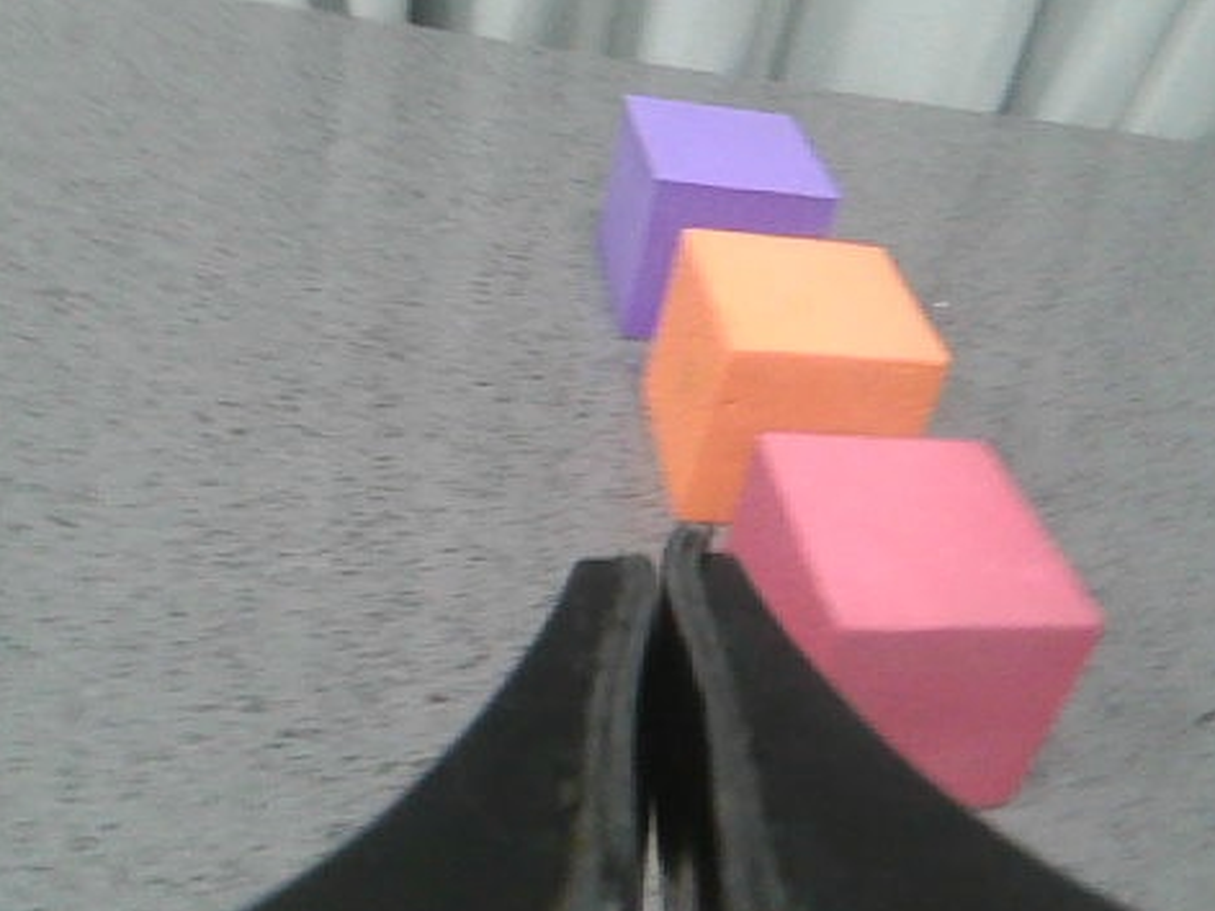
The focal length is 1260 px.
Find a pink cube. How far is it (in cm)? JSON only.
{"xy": [899, 557], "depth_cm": 26.1}
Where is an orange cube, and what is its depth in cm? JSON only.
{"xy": [786, 333], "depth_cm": 32.4}
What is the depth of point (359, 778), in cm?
26.0
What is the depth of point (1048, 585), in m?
0.263
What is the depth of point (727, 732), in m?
0.085
